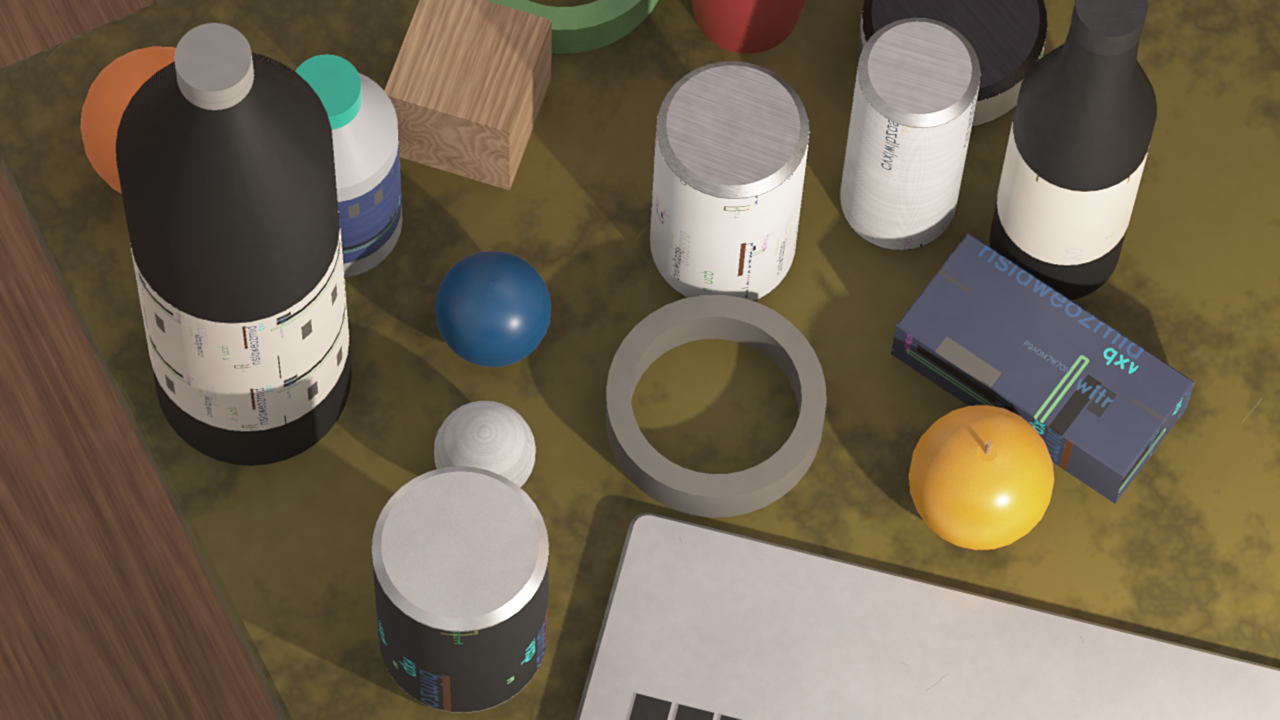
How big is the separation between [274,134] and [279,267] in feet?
0.243

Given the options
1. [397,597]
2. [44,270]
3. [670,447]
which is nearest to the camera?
[397,597]

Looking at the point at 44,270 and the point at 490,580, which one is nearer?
the point at 490,580

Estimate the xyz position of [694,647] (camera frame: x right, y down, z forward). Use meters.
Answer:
(0.024, 0.125, 2.117)

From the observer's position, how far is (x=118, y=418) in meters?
2.962

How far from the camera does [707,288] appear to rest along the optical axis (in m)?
2.175

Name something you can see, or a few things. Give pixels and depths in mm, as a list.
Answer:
- can (728, 181): 2085 mm

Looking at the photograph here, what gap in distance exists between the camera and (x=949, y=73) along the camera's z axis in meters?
2.095

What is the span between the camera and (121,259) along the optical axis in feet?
7.213

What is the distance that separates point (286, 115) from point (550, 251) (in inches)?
11.52

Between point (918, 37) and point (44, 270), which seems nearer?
point (918, 37)

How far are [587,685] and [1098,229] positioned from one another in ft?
0.986

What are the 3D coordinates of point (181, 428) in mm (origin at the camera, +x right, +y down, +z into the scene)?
(-203, 30, 2151)

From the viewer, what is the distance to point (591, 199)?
7.270 feet

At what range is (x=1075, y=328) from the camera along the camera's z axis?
84.99 inches

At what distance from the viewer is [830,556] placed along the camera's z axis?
2.148 metres

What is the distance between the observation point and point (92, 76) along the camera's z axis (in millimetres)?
2235

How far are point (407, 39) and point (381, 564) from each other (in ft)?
0.906
